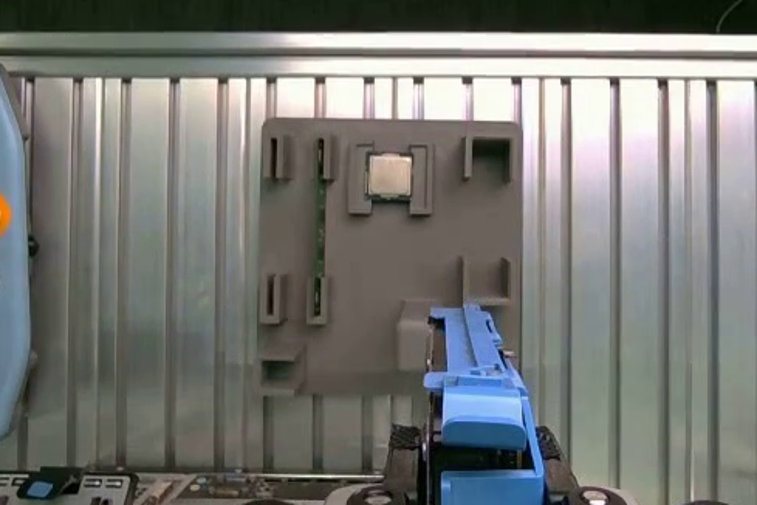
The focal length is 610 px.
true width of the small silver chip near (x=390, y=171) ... 3.3cm
